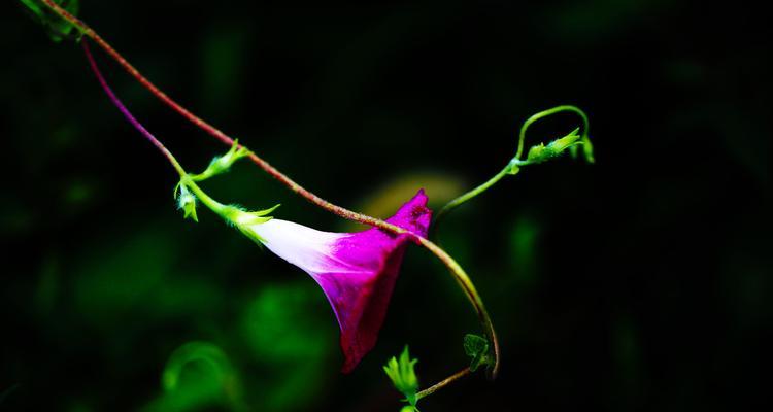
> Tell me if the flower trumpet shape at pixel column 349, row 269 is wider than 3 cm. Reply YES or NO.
YES
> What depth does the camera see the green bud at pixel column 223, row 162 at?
21.9 cm
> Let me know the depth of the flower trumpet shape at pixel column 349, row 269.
22.2 cm
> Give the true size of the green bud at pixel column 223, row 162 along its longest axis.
1.3 cm
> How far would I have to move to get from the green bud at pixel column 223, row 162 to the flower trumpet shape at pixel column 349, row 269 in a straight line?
3.6 cm
